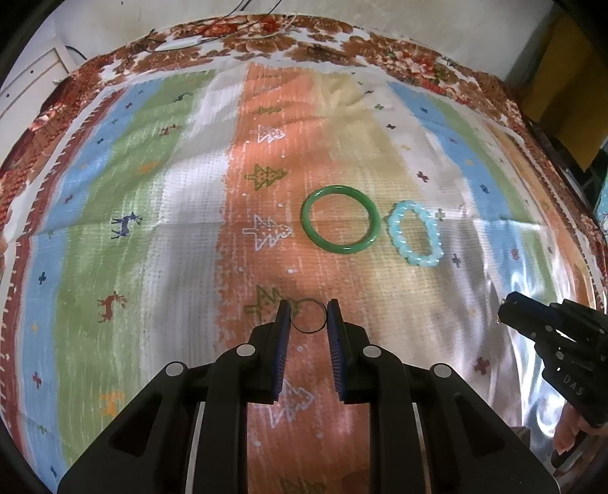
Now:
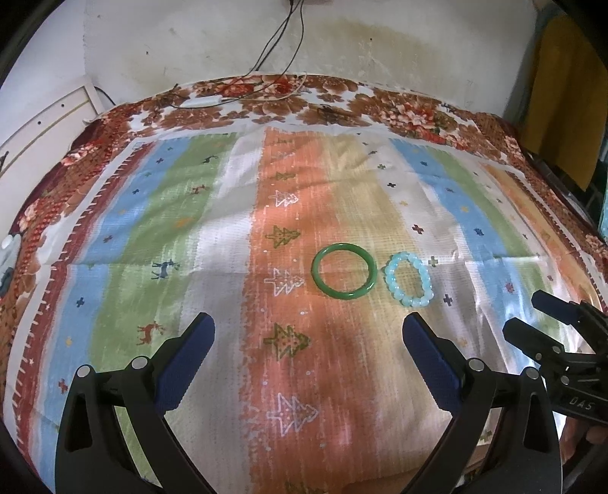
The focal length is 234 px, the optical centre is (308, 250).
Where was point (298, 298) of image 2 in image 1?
[285, 252]
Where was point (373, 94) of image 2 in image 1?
[369, 38]
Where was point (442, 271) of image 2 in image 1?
[449, 227]
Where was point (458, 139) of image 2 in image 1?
[458, 93]
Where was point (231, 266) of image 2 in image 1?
[203, 215]
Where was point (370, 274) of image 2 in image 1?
[371, 224]
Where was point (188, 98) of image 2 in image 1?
[165, 41]
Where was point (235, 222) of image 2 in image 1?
[207, 161]
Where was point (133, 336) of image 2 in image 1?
[94, 313]
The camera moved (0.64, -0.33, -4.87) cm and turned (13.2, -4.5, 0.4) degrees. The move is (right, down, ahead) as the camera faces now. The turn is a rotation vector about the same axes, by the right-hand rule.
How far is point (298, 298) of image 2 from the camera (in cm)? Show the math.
Same point in image 1: (285, 252)
Lens distortion: small
With the camera's turn undone = (285, 252) rotated by (-13.2, 4.5, -0.4) degrees = (303, 307)
Disparity in y = 307 - 298 = 9 px, too small to triangulate
Depth ~ 23.7 cm
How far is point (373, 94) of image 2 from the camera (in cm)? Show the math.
Same point in image 1: (369, 38)
Lens distortion: too large to triangulate
Depth ~ 68.8 cm
